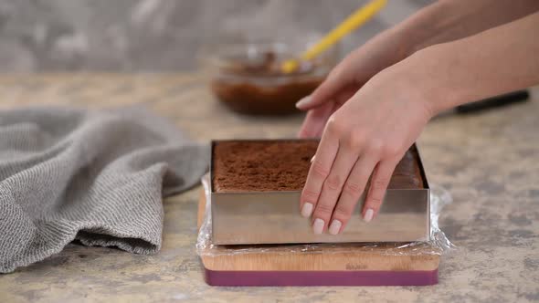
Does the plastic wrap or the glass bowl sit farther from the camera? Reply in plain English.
The glass bowl is the farther one.
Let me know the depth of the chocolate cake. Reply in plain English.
Roughly 40.6 inches from the viewpoint.
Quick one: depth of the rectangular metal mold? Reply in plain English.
Close to 38.3 inches.
